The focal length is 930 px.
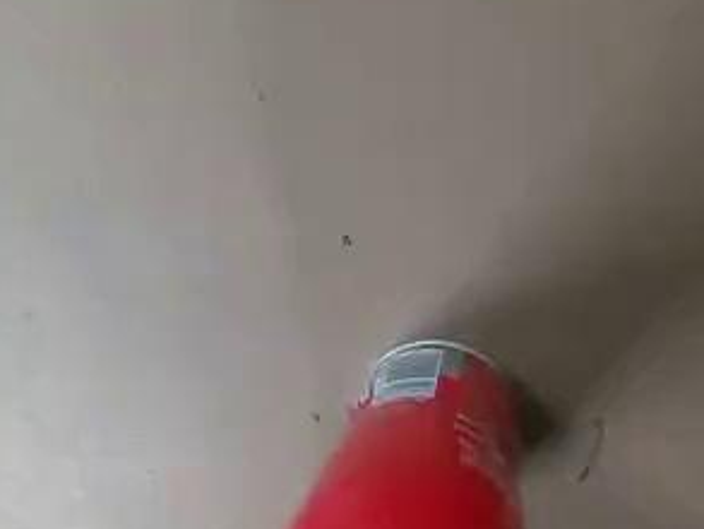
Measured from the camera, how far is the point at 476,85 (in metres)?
0.262

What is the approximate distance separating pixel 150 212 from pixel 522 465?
0.441ft

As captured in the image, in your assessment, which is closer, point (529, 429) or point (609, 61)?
point (609, 61)

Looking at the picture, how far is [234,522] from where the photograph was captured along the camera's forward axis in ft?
0.977

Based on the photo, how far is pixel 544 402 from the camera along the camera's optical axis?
0.274 metres

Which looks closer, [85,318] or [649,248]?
[649,248]

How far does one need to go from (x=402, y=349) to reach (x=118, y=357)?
8.9 cm

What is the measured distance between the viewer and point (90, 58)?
27.8 centimetres

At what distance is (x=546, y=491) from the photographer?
0.916 feet

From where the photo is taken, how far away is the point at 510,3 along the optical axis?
257 millimetres

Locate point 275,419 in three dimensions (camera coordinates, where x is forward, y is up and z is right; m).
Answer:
(0.289, -0.049, -0.024)

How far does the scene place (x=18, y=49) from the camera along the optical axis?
0.924 feet

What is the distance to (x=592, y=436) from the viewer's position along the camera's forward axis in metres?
0.274

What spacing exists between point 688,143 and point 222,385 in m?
0.154

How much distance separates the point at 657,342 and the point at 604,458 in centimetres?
3.9

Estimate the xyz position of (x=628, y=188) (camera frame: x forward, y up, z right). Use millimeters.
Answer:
(260, 21, 78)

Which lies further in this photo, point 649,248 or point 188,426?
point 188,426

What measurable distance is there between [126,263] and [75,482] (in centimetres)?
7.6

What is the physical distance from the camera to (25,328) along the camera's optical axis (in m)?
0.297

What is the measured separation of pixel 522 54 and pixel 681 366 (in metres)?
0.100

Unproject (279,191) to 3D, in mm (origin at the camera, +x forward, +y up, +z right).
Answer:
(276, 20, -20)
